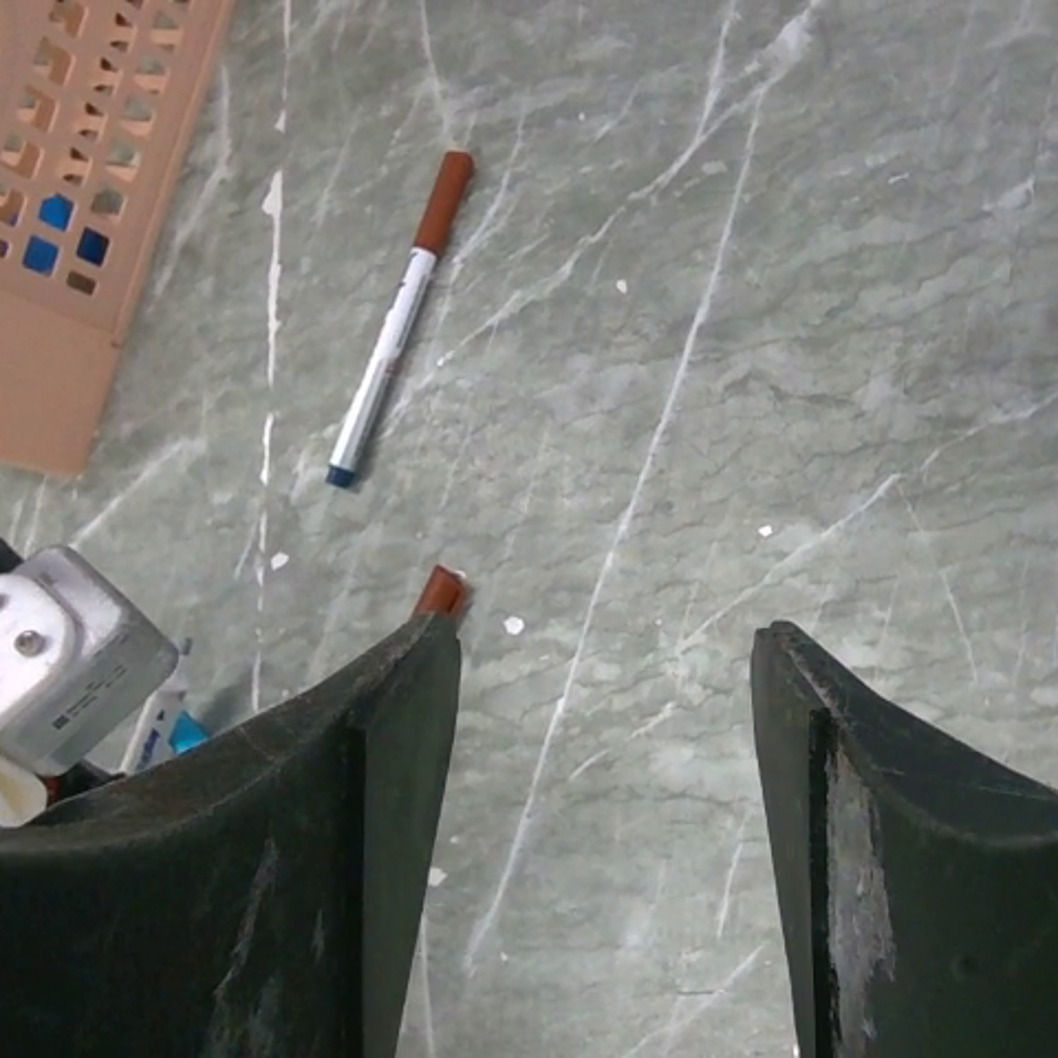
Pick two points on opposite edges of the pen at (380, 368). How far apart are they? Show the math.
Real size ≈ 14.2 cm
Edge pixels: (336, 486), (463, 152)
Size in pixels = sqrt((463 - 336)^2 + (486 - 152)^2) = 357 px
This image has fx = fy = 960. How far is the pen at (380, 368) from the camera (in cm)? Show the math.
Distance = focal length * real size / size in pixels = 960 * 14.2 / 357 = 38.2 cm
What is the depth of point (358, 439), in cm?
37.9
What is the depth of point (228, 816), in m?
0.07
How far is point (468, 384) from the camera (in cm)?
37.3
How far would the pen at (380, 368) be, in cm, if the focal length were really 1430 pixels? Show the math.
Distance = focal length * real size / size in pixels = 1430 * 14.2 / 357 = 56.9 cm
